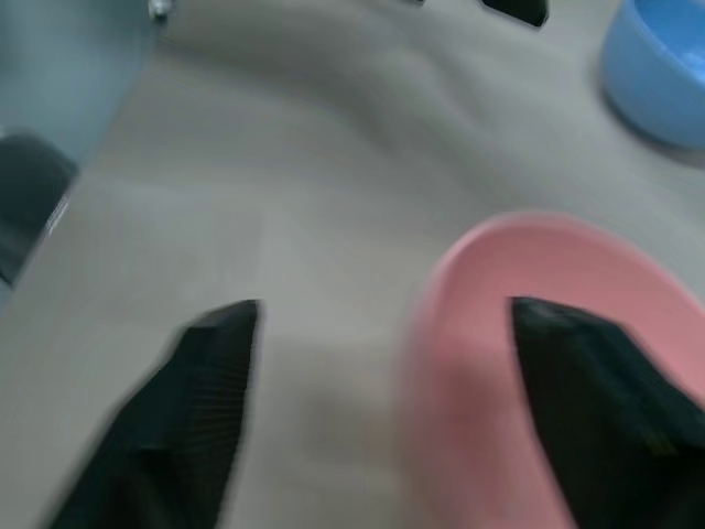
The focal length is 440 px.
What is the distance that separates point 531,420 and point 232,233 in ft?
0.422

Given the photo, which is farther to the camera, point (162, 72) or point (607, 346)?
point (162, 72)

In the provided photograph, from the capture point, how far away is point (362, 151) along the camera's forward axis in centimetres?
21.7

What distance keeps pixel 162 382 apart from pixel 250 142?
0.505 ft

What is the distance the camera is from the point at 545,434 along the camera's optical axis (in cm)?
8.0

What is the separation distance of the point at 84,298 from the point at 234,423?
0.322 feet

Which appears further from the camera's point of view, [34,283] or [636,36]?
[636,36]

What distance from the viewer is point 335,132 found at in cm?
21.8

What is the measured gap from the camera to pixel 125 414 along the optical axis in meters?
0.063

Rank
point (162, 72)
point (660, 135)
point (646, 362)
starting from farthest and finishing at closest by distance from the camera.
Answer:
point (660, 135) → point (162, 72) → point (646, 362)

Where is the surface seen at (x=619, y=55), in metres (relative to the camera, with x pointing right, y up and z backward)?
(0.179, 0.137, -0.283)

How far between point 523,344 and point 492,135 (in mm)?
196

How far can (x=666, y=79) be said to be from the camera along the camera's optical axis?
0.849 ft

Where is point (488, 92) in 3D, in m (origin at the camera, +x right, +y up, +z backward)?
(0.090, 0.110, -0.276)

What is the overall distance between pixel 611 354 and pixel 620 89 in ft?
0.962

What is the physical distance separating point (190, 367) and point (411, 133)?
0.646ft

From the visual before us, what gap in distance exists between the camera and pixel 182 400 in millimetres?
62

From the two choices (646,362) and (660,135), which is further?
(660,135)

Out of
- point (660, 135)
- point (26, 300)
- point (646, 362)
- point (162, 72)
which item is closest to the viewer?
point (646, 362)

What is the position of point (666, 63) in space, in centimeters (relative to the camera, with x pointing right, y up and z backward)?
(19.0, 11.9, -25.6)

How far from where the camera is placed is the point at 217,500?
70 millimetres

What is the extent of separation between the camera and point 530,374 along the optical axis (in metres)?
0.088

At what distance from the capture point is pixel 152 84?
0.663 feet
